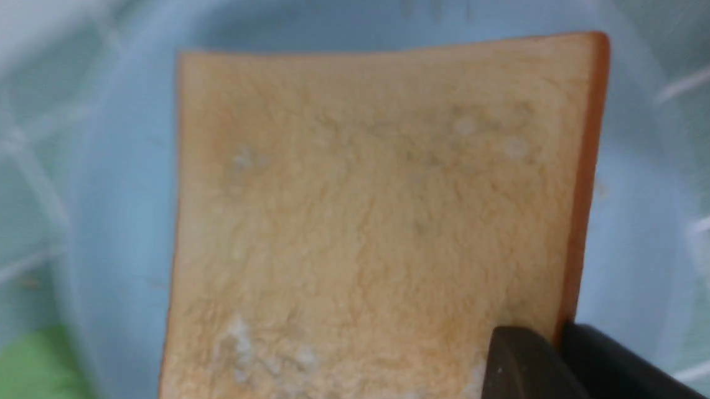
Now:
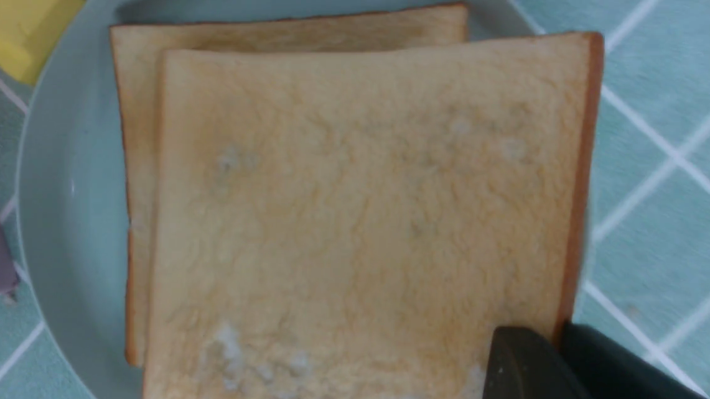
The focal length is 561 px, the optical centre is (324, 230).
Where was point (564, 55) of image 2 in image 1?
moved
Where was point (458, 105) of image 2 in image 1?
moved
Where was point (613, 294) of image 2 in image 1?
out of view
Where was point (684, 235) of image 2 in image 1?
out of view
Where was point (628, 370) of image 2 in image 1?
on the gripper
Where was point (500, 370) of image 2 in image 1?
on the gripper
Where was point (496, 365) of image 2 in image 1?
on the gripper
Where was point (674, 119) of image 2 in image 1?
out of view
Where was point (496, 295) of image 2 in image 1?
moved
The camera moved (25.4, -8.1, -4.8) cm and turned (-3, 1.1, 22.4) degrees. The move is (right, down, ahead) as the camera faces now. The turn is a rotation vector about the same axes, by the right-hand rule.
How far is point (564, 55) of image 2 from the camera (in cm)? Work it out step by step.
In image 1: it moved, so can't triangulate
Depth by eye ≈ 11.7 cm
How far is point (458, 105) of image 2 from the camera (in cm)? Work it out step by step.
In image 1: it moved, so can't triangulate
Depth by eye ≈ 12.2 cm
